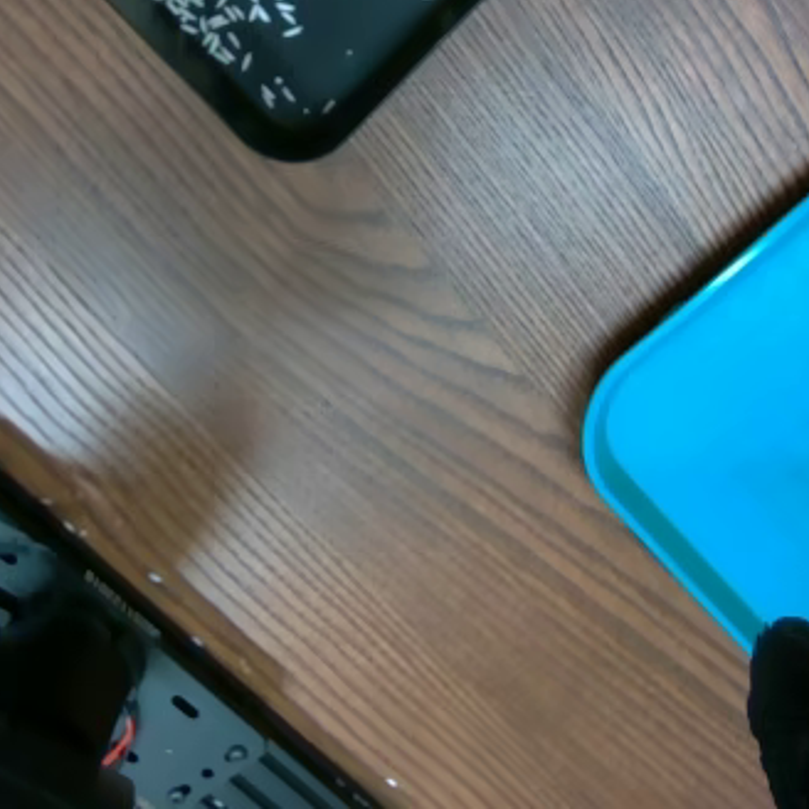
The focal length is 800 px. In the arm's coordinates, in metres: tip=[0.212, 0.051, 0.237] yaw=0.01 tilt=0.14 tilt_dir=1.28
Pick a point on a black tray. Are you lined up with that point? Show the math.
Black tray: pixel (368, 20)
Spot straight below the gripper: (349, 259)
Error right in the image ~ 0.007 m
Error up in the image ~ 0.091 m
Image right, in the arm's axes = (cos(yaw), sin(yaw)) = (cos(0.01), sin(0.01)) = (1.000, 0.010)
Image up, in the arm's axes = (-sin(yaw), cos(yaw)) = (-0.010, 1.000)
Move = error right * image right + error up * image up = 0.007 * (1.000, 0.010) + 0.091 * (-0.010, 1.000) = (0.006, 0.091) m
Target = tip + move = (0.212, 0.051) + (0.006, 0.091) = (0.218, 0.142) m
Distance to move = sqrt(0.006**2 + 0.091**2) = 0.091 m
Lined up (within 0.02 m)? 0.091 >= 0.02, so no
